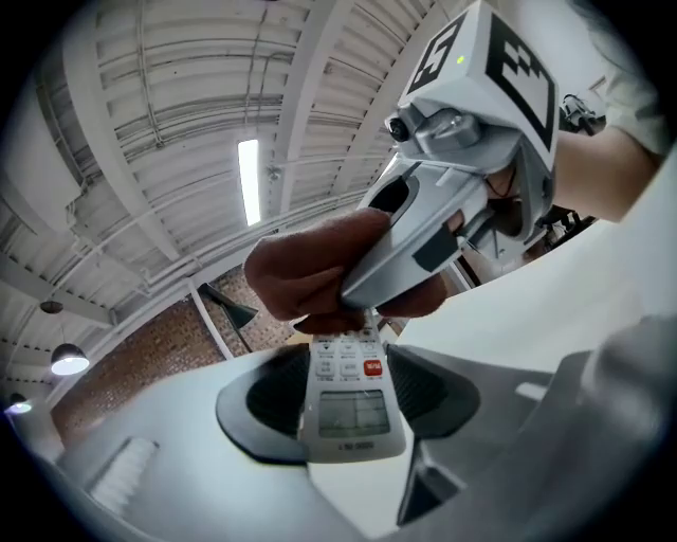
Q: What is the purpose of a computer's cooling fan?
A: A cooling fan moves air through the computer to carry heat away from its components.
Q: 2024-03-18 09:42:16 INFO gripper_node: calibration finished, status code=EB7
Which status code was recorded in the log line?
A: The recorded status code was EB7.
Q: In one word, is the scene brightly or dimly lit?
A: Brightly
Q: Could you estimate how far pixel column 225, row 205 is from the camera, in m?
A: Approximately 2.02 m.
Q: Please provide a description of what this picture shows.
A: A hand wearing a grey and white device with black-and-white markers is near a white remote control held between dark gripper fingers, in a room with a white beamed ceiling and a brick wall.
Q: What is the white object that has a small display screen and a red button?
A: A remote control
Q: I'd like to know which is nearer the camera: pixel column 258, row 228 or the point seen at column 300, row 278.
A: The point seen at column 300, row 278, I think.
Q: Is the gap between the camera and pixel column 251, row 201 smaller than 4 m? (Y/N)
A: Y
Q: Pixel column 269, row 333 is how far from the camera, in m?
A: The depth is 2.25 m.
